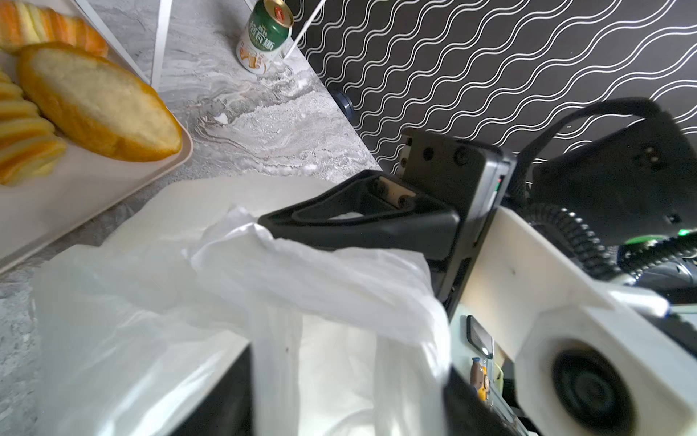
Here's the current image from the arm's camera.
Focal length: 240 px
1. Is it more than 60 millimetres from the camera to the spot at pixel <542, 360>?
yes
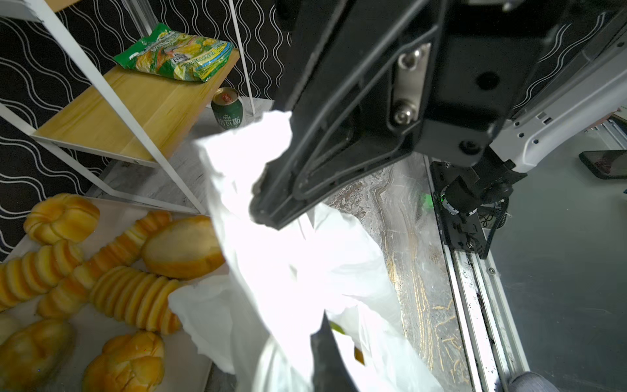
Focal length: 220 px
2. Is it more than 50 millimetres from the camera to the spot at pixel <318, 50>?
yes
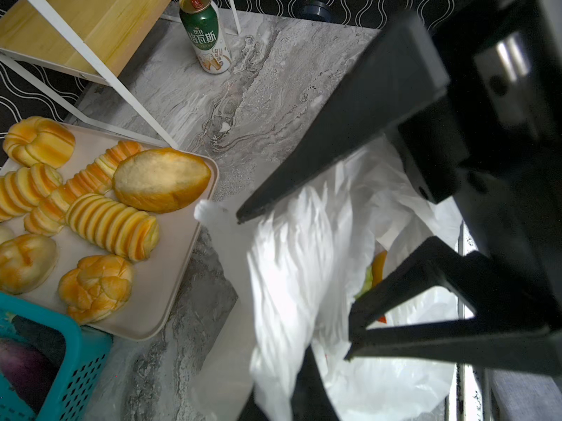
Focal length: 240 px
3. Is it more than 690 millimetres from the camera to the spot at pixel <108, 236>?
no
